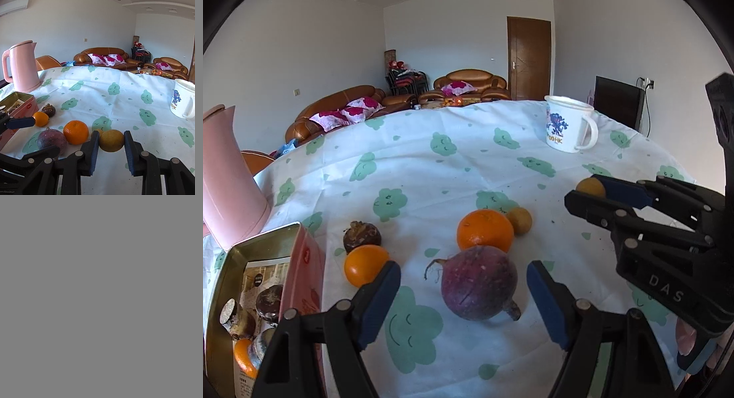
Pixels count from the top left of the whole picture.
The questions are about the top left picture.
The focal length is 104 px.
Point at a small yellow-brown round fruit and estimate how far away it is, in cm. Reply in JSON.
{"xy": [111, 140], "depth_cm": 10.5}
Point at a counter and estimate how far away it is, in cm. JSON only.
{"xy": [143, 95], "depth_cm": 35.3}
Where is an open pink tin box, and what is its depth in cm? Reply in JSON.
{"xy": [23, 100], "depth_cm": 26.9}
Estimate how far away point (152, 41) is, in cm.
334.4
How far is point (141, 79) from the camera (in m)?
0.37
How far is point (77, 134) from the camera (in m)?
0.16
